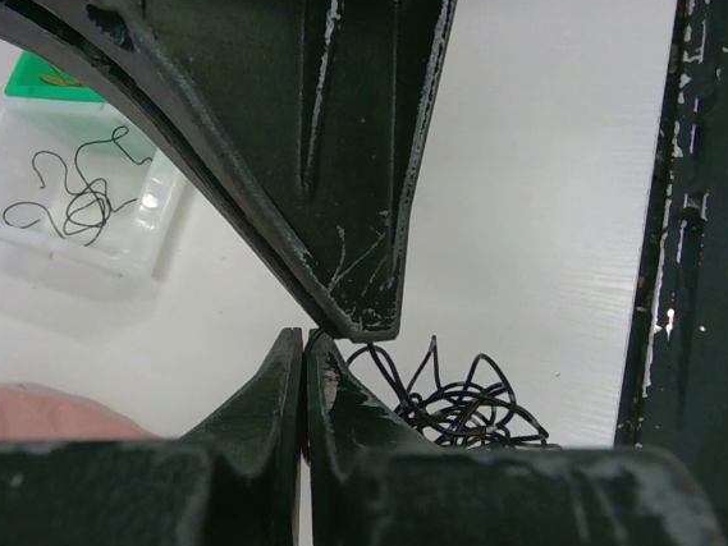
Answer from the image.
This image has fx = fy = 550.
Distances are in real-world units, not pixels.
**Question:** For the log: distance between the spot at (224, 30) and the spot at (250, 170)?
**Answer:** 2.6 cm

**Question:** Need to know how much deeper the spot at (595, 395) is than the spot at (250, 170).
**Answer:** 22.0 cm

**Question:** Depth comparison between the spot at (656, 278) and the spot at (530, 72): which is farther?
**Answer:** The spot at (530, 72)

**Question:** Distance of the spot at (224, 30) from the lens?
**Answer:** 10.0 cm

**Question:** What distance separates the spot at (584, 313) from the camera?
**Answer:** 33.7 cm

